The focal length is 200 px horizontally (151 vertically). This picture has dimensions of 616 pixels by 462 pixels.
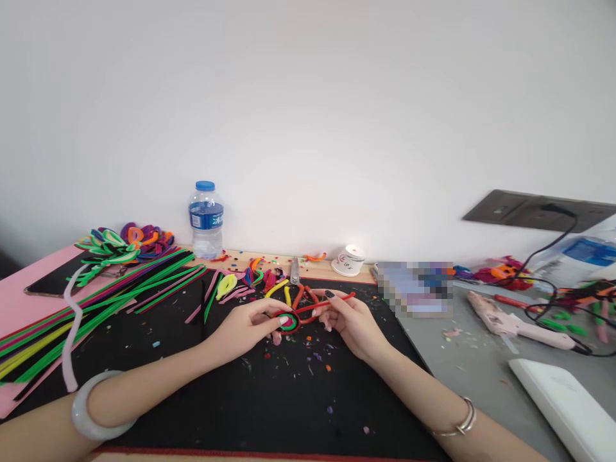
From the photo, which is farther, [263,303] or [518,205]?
[518,205]

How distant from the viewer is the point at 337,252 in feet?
1.711

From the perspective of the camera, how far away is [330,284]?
45.2 cm

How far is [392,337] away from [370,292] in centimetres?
11.1

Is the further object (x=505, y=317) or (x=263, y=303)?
(x=505, y=317)

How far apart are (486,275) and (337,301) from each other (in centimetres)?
44.0

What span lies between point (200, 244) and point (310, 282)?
0.866 feet

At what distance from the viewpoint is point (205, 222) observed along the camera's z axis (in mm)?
350

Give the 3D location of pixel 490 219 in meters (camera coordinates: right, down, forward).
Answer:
(0.358, -0.031, 0.471)

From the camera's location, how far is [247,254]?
1.570 feet

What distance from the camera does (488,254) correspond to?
23.40 inches

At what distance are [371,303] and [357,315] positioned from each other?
0.472 feet

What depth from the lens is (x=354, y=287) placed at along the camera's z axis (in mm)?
459

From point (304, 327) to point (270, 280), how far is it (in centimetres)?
12.2

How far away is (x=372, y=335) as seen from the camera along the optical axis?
0.942 ft

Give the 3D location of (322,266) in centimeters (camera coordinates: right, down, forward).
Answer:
(3.1, 11.7, 50.8)

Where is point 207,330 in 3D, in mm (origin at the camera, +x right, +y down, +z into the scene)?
(-154, 203, 287)

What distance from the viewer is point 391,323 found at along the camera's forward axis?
0.398 meters

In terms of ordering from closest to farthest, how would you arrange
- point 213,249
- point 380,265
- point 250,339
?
1. point 250,339
2. point 213,249
3. point 380,265

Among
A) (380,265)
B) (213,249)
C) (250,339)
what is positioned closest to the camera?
(250,339)

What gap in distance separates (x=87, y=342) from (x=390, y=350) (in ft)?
1.349

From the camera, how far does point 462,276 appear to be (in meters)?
0.551
